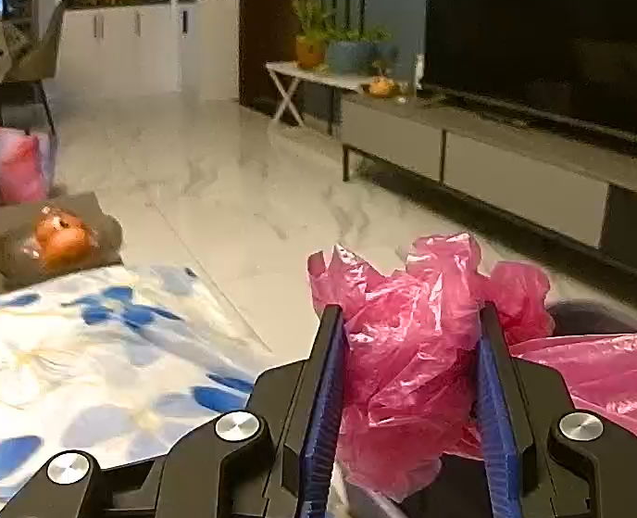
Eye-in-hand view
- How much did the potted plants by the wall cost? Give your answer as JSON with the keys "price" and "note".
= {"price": null, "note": "The photo can't show what the plants cost, so I can't tell."}
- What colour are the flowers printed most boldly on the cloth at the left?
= Blue
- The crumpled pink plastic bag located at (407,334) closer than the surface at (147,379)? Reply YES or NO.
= YES.
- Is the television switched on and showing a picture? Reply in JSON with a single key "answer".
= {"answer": "no"}
